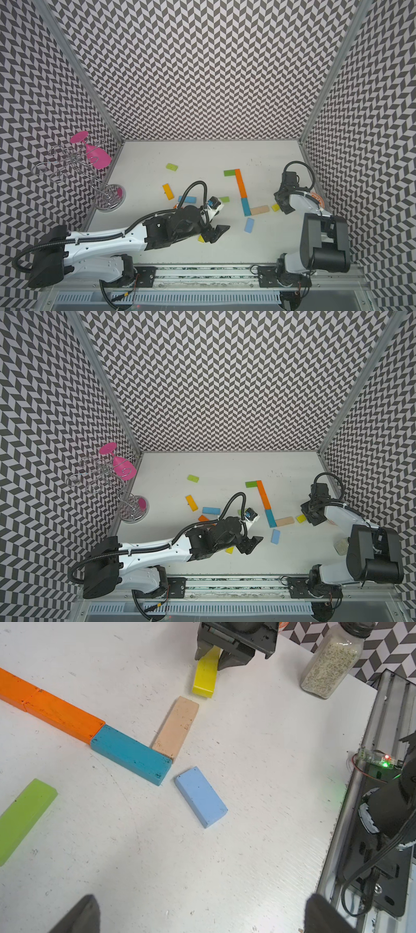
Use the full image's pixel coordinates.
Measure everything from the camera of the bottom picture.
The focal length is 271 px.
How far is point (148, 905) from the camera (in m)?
0.243
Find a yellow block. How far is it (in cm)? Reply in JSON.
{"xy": [206, 676], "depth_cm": 38.7}
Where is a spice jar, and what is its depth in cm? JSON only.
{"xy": [331, 660], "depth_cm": 37.8}
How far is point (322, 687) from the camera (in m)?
0.414
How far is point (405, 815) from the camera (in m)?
0.264
